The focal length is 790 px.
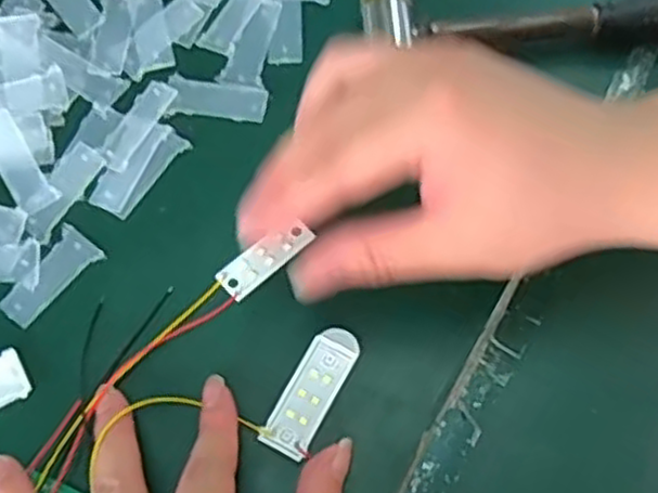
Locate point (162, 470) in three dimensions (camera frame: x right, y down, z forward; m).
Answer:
(-0.067, 0.090, 0.307)

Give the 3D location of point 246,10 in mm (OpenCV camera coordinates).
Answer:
(-40, -113, 398)

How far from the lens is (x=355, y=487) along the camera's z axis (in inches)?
12.30

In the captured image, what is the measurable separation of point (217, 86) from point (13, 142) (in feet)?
0.316

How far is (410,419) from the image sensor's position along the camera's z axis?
0.323 metres

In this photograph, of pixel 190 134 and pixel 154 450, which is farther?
pixel 190 134

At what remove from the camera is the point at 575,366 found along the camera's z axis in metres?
0.331

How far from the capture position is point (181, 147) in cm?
37.5

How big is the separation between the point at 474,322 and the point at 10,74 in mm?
244

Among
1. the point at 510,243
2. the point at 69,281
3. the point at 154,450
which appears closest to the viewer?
the point at 510,243

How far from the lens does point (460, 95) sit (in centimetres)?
26.0

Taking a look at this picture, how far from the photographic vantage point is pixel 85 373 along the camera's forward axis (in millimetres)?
330

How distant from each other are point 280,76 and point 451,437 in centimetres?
18.9

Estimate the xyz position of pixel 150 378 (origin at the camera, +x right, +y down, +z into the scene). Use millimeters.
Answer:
(-76, 56, 331)

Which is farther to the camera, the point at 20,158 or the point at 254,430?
the point at 20,158

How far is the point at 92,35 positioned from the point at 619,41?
0.250 m

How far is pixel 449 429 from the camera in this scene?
1.052ft

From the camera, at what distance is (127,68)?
1.277ft

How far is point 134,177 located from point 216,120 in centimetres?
4.7

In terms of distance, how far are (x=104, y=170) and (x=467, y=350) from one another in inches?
7.19

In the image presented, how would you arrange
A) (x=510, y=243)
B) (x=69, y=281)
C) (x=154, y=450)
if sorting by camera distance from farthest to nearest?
1. (x=69, y=281)
2. (x=154, y=450)
3. (x=510, y=243)

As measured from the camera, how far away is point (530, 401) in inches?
12.82

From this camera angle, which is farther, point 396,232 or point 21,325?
point 21,325
